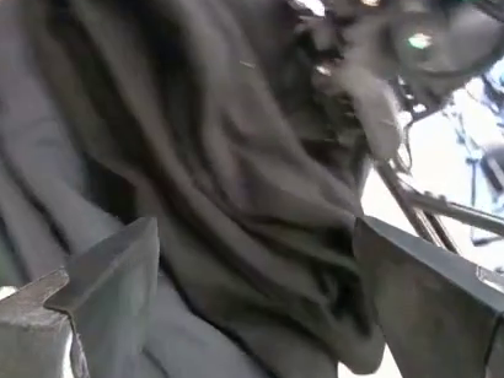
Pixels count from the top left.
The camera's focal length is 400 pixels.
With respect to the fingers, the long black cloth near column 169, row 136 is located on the left.
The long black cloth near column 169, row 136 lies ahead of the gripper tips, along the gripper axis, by 141 mm.
